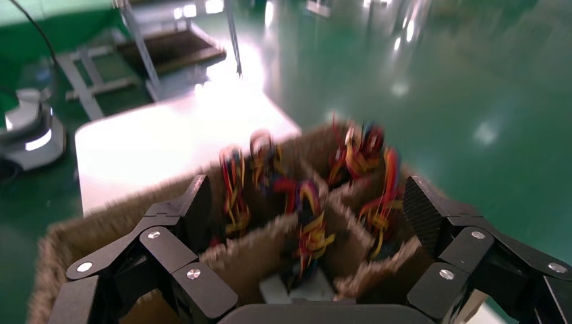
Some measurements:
What's the z-distance of the grey power supply located at (299, 291) from the camera?
[a] 0.05m
[b] 0.19m
[c] 0.10m
[d] 0.38m
Answer: [d]
checking depth order, the surface at (245, 57) or the surface at (134, 182) nearer the camera?
[a] the surface at (245, 57)
[b] the surface at (134, 182)
Answer: [b]
If I'm looking through this camera, how far away is the surface at (560, 167)?
[a] 7.64m
[b] 1.63m
[c] 3.52m
[d] 16.58m
Answer: [b]
Straight-line distance, the surface at (320, 112) to the grey power supply located at (299, 291)?
[a] 1.80m
[b] 2.95m
[c] 4.85m
Answer: [a]
From where this photo was taken, how far away is the surface at (229, 74)?
[a] 1.69m
[b] 3.46m
Answer: [a]
